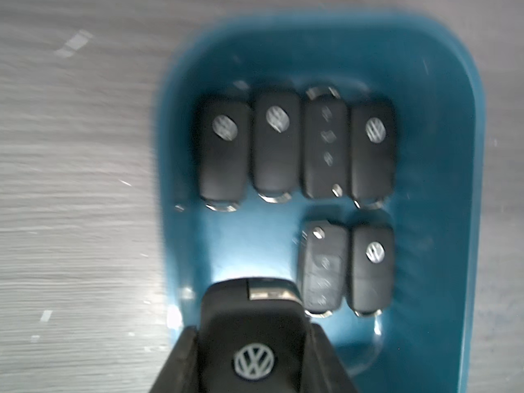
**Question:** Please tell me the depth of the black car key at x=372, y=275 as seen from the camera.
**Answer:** 18.8 centimetres.

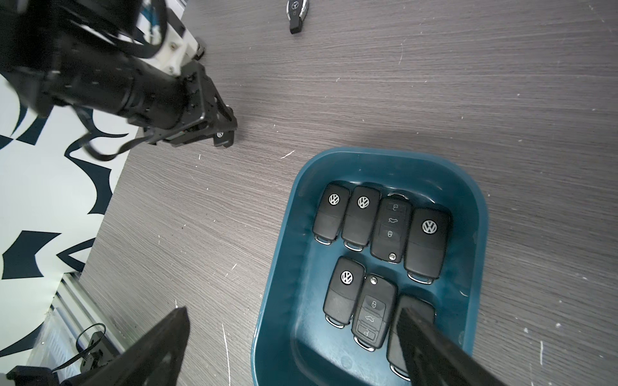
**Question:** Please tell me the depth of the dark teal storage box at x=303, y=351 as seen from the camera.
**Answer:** 25.3 centimetres.

